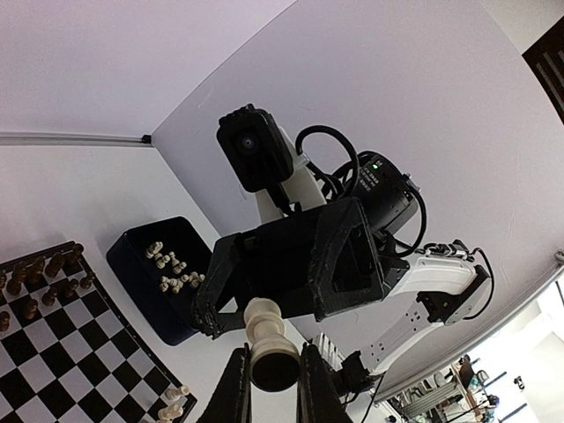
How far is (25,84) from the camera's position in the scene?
33.0 cm

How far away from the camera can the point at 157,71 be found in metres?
0.577

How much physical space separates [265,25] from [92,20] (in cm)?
48.0

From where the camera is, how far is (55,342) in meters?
0.243

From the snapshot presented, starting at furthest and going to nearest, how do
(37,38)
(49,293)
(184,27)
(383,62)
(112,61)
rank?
1. (383,62)
2. (184,27)
3. (112,61)
4. (37,38)
5. (49,293)

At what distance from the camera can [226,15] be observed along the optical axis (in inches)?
21.93

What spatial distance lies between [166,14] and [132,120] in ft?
1.002

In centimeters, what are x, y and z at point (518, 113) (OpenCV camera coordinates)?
(64.0, -24.1, 57.7)

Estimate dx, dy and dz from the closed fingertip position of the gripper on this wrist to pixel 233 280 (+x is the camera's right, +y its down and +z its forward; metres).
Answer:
(-0.027, -0.002, 0.103)

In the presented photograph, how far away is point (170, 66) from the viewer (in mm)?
593

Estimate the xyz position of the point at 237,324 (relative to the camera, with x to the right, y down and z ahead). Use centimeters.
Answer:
(-2.1, 7.0, 16.6)

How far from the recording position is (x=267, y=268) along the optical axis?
209 millimetres

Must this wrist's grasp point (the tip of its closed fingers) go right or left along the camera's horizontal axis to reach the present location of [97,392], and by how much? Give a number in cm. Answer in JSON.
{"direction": "left", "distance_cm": 19.3}

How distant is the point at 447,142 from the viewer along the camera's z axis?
0.640 metres

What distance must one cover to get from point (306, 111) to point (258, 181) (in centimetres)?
55.4

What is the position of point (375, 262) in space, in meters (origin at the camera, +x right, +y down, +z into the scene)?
(0.063, 0.035, 0.175)

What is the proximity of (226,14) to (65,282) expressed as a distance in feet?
1.933

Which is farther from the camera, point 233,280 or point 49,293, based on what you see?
point 49,293

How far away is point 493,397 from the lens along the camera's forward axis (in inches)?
68.03

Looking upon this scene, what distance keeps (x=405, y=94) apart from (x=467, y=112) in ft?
0.553

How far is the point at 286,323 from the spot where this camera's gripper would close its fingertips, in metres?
0.697

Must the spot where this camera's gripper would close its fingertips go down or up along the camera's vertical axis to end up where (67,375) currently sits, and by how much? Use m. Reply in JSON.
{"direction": "down", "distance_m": 0.127}

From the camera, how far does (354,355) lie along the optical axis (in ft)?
1.898

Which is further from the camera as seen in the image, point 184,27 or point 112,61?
point 184,27

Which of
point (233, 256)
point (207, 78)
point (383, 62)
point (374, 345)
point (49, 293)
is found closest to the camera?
point (233, 256)

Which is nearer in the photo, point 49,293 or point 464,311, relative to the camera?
point 49,293

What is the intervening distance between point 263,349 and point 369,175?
0.679 feet
